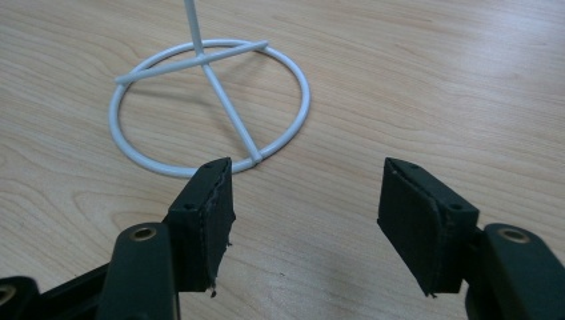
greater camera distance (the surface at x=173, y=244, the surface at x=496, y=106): surface at x=496, y=106
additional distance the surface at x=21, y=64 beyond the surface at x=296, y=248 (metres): 0.08
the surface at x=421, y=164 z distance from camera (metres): 0.17
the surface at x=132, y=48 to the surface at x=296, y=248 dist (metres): 0.21
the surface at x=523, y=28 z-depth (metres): 0.26
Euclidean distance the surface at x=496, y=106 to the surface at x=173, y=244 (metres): 0.23
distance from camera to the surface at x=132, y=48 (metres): 0.24
